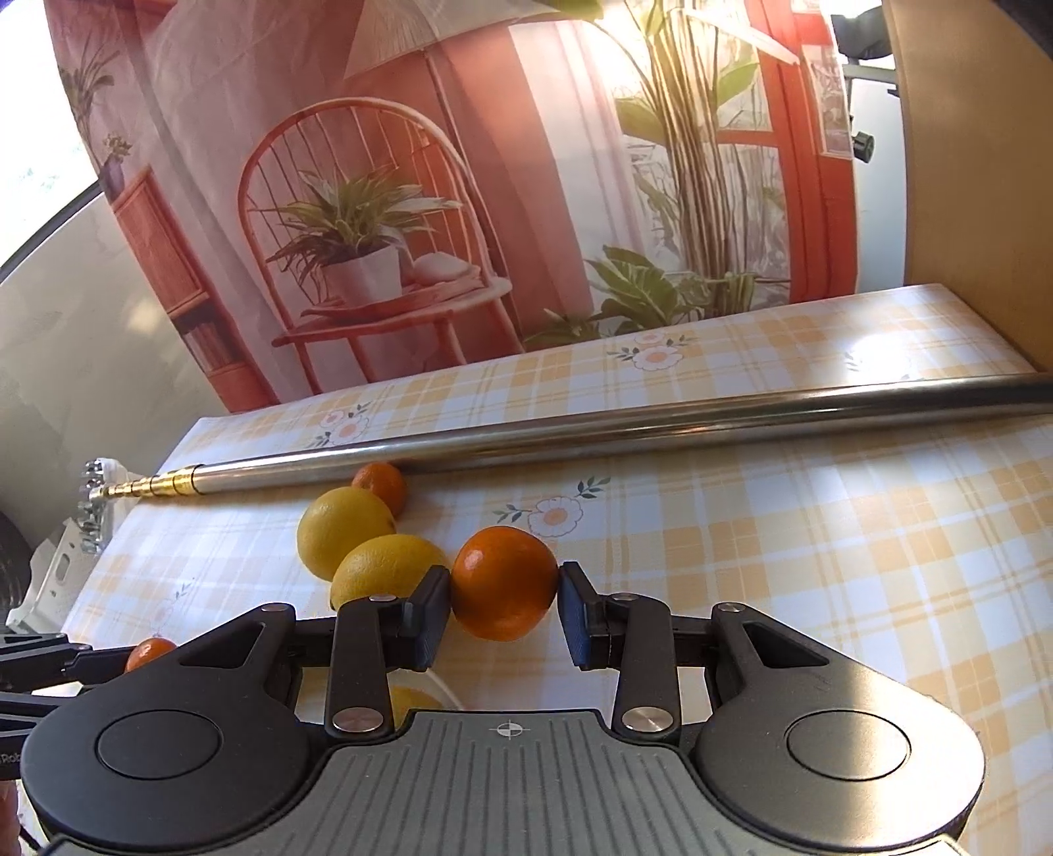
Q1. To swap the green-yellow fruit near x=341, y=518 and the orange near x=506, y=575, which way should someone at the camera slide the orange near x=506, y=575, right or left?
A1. Left.

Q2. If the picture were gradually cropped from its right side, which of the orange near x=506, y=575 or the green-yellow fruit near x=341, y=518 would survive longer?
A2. The green-yellow fruit.

